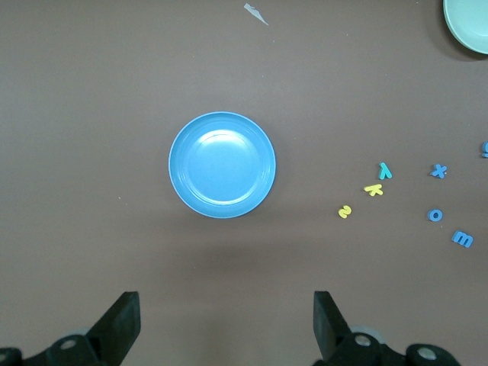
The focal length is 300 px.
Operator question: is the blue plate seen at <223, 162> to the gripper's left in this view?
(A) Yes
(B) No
A
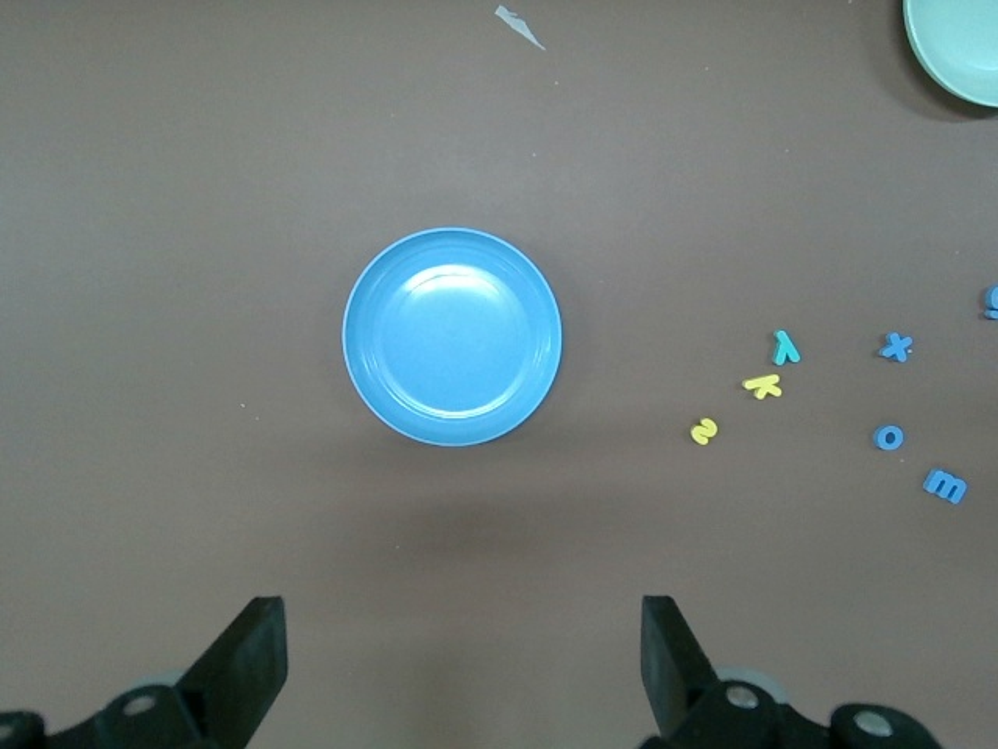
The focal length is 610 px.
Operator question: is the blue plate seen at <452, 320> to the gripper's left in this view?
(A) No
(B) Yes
B
